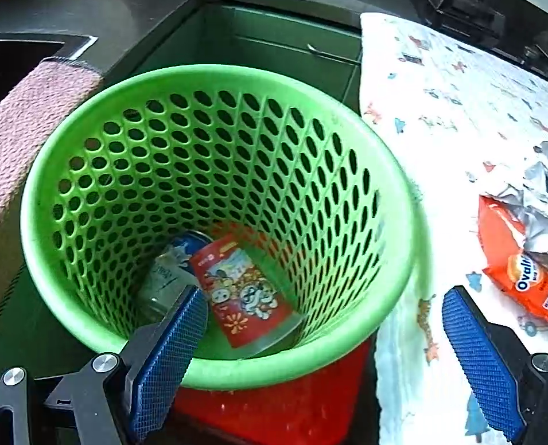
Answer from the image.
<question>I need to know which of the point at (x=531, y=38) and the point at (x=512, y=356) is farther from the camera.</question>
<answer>point at (x=531, y=38)</answer>
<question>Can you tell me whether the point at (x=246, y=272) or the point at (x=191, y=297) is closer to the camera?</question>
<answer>point at (x=191, y=297)</answer>
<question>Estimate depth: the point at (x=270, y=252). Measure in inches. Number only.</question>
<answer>17.5</answer>
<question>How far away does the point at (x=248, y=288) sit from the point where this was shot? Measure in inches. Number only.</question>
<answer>13.7</answer>
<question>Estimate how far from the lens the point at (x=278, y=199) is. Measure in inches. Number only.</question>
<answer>15.3</answer>
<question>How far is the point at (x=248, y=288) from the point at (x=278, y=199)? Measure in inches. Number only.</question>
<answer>4.1</answer>
